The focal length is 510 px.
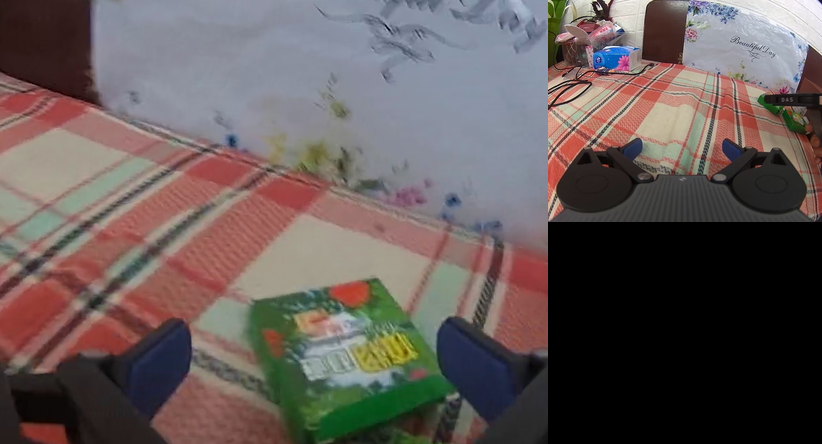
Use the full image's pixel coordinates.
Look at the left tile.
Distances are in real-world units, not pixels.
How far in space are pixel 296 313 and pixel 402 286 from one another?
0.072 metres

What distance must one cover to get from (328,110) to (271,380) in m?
0.189

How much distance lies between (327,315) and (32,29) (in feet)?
1.269

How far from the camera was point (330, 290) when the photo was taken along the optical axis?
0.206m

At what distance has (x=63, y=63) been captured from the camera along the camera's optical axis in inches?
15.98

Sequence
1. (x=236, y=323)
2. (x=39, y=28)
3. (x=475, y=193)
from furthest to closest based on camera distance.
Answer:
1. (x=39, y=28)
2. (x=475, y=193)
3. (x=236, y=323)

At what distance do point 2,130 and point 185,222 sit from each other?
0.601ft

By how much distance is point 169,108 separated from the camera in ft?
1.229

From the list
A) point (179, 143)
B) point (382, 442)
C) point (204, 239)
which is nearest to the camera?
point (382, 442)

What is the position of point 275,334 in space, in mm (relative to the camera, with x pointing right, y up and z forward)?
(0, -41, 184)

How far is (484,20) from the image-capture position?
248 millimetres

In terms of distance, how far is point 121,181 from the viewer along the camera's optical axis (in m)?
0.296

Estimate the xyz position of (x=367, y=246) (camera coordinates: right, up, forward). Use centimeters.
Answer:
(4.9, -1.3, 26.6)

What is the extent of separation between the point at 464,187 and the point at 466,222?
24 mm

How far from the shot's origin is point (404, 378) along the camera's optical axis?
0.563 feet

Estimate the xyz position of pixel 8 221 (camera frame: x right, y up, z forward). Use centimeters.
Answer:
(-14.4, 0.0, 25.1)

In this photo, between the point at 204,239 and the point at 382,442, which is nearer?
the point at 382,442

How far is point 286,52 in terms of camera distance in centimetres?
31.0

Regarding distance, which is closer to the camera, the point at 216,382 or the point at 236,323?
the point at 216,382

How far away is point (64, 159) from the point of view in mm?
312

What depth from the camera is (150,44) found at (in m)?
0.354

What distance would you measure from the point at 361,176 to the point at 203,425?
0.208m

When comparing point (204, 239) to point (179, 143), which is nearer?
point (204, 239)
